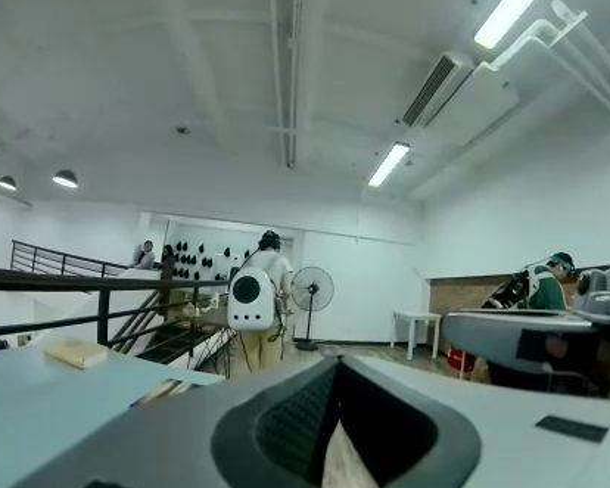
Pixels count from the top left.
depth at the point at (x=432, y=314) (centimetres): 325.0
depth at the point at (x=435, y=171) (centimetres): 323.0
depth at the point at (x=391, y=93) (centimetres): 217.9
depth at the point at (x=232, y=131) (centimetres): 366.2
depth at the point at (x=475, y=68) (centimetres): 112.2
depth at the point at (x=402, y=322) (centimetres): 376.4
